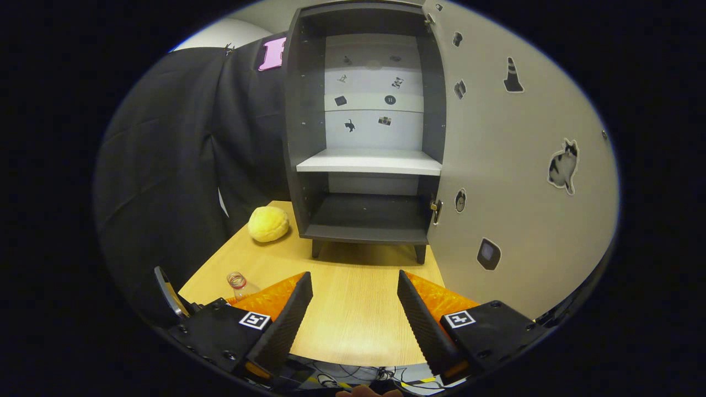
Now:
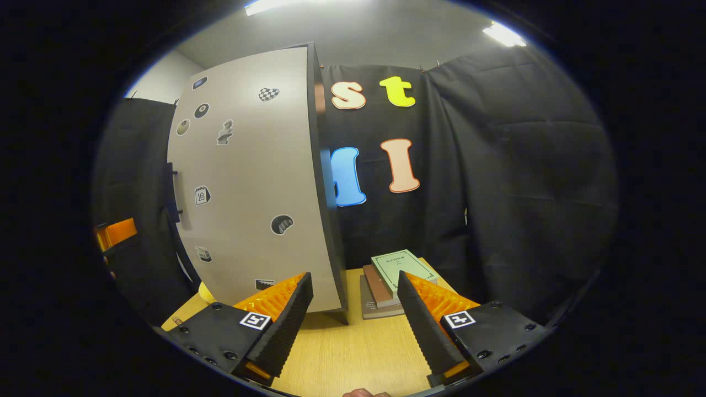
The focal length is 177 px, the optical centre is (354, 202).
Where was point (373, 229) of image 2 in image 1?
hidden
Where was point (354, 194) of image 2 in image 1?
hidden
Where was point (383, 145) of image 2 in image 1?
hidden
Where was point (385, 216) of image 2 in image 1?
hidden
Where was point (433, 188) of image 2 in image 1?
hidden
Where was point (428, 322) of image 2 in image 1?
on the gripper
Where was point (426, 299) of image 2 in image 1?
on the gripper
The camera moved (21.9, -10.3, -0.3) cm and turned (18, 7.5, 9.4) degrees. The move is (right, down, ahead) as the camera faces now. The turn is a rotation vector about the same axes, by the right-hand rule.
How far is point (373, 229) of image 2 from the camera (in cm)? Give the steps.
Match in image 1: hidden, so can't triangulate
Depth ≈ 84.7 cm
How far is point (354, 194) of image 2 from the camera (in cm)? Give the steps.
Match in image 1: hidden, so can't triangulate
Depth ≈ 79.7 cm
